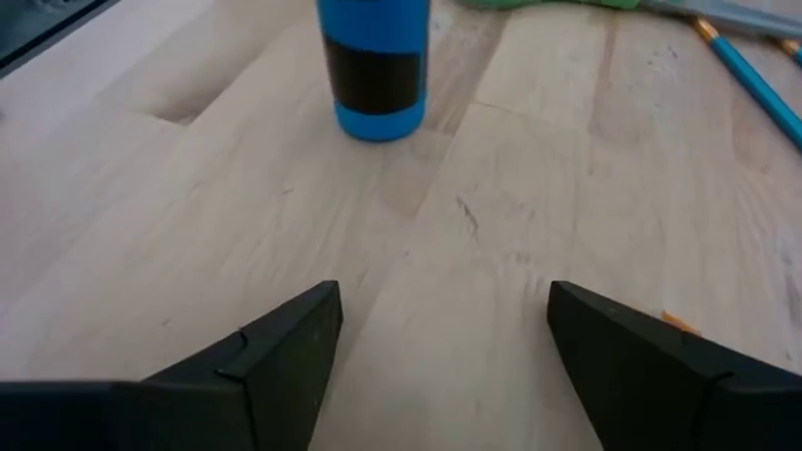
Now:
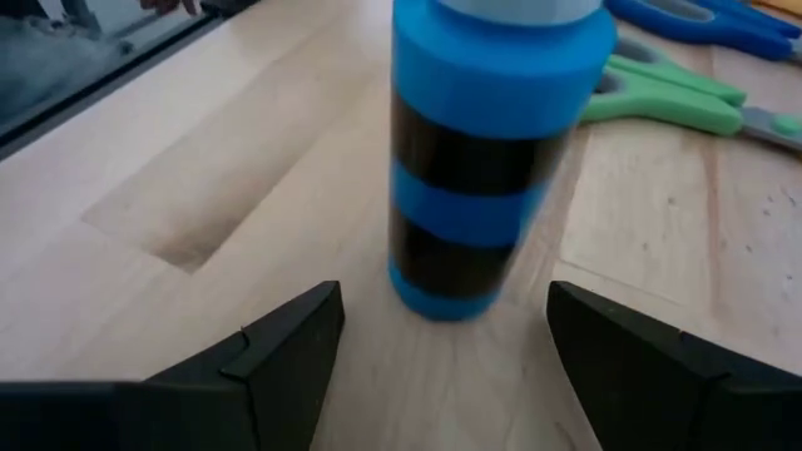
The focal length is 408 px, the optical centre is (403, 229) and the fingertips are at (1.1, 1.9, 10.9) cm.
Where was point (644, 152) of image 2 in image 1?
[556, 25]
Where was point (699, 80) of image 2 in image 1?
out of view
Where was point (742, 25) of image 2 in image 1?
out of view
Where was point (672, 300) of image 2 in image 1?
[557, 122]
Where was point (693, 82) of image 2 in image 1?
out of view
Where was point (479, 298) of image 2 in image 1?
[404, 110]
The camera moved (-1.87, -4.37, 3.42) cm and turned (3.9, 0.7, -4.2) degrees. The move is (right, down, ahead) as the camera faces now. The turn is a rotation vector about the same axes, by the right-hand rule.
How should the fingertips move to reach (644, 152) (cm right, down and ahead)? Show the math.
In image 1: (556, 25)
Lens distortion: small
Without the rotation = (556, 25) rotated by (-3.9, -0.7, 4.2) degrees = (559, 70)
Shift in x = 559 - 644 = -85 px
Pixels from centre = 559 - 403 = 156 px
Depth = (focal length * move right - pixels from centre * move ahead) / shift = (408 * (-1.87) - 156 * 3.42) / (-85) = (-762.96 - 533.52) / (-85) = -1296.48 / (-85) = 15.3 cm
Right of the camera = (x - centre x) * depth / focal length = (644 - 403) * 15.3 / 408 = 9.0 cm
Down from the camera = (y - centre y) * depth / focal length = (152 - 229) * 15.3 / 408 = -2.9 cm
From the fingertips = (right, down, depth) - fingertips = (9.0, -2.9, 15.3) - (1.1, 1.9, 10.9) = (7.9, -4.8, 4.4) cm
Is that point where the fingertips would close? no
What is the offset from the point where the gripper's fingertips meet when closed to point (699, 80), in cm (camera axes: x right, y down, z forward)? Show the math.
In image 1: out of view, so can't triangulate
Estimated depth ~ 16.2 cm
Right of the camera ~ 11.9 cm
Down from the camera ~ -6.0 cm
From the fingertips = (right, down, depth) - fingertips = (11.9, -6.0, 16.2) - (1.1, 1.9, 10.9) = (10.8, -7.9, 5.3) cm
Is that point where the fingertips would close? no
